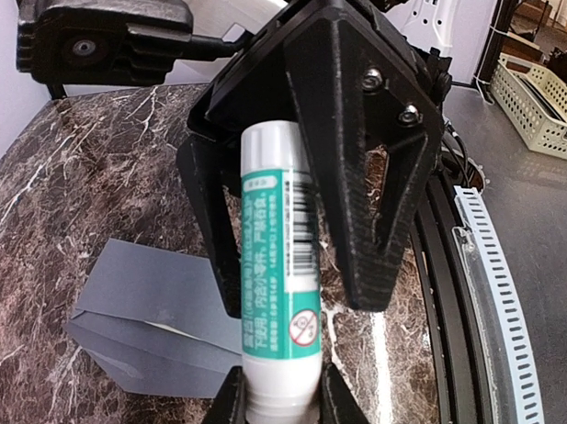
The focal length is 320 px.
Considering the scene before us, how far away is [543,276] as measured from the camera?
11.77 inches

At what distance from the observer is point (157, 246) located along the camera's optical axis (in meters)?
0.330

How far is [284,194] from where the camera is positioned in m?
0.083

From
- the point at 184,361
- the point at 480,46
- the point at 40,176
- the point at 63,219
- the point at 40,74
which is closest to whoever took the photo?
the point at 40,74

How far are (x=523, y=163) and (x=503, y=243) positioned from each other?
211mm

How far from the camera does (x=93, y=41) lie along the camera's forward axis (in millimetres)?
72

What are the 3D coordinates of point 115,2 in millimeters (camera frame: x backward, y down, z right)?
(-64, -57, -46)

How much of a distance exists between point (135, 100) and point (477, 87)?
28.42 inches

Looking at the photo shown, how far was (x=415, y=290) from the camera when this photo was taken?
30.0cm

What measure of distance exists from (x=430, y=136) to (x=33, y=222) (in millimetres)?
470

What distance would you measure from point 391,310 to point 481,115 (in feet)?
1.538

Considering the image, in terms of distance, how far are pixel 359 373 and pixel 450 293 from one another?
132 mm

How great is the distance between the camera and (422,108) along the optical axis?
0.317ft

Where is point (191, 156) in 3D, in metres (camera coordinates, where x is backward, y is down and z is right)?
(-0.128, -0.023, -0.039)

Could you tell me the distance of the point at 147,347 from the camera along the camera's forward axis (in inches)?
10.13

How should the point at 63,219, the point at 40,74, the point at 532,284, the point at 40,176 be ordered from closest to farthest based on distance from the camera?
the point at 40,74 < the point at 532,284 < the point at 63,219 < the point at 40,176

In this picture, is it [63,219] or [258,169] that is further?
[63,219]

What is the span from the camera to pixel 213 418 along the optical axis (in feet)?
0.205

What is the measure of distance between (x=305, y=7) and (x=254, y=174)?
0.057 metres

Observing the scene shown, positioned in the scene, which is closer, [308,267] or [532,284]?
[308,267]

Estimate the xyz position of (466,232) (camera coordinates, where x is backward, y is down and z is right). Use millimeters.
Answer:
(-339, 25, 222)

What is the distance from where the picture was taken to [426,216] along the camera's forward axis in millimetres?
361

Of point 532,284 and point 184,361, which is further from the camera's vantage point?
point 532,284
